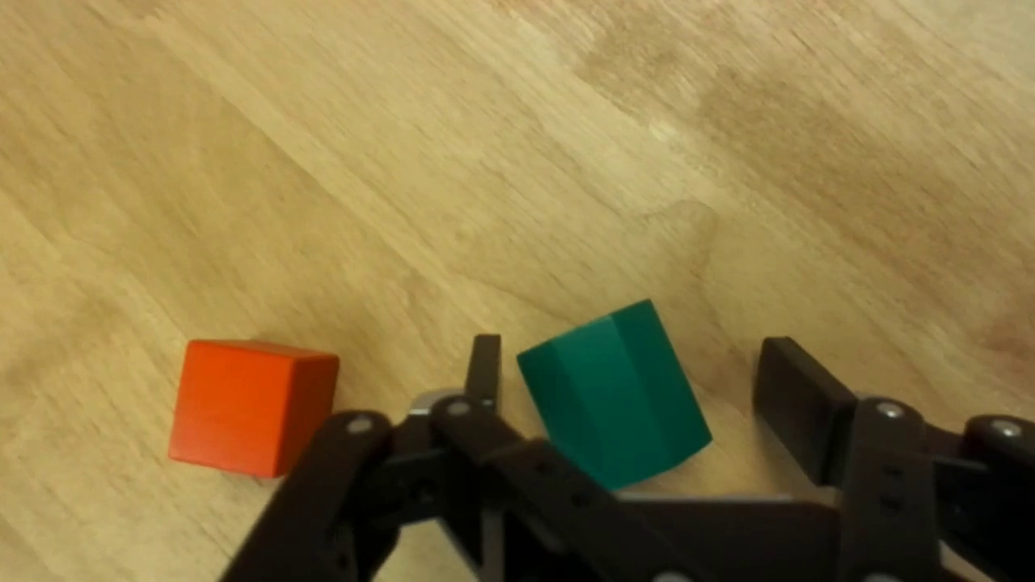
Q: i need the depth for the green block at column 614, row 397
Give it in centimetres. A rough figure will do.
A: approximately 14 centimetres
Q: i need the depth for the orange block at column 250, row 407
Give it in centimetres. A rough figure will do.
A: approximately 16 centimetres
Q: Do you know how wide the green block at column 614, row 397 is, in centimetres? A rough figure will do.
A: approximately 4 centimetres
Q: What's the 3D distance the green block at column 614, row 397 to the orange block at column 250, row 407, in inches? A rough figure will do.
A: approximately 4 inches
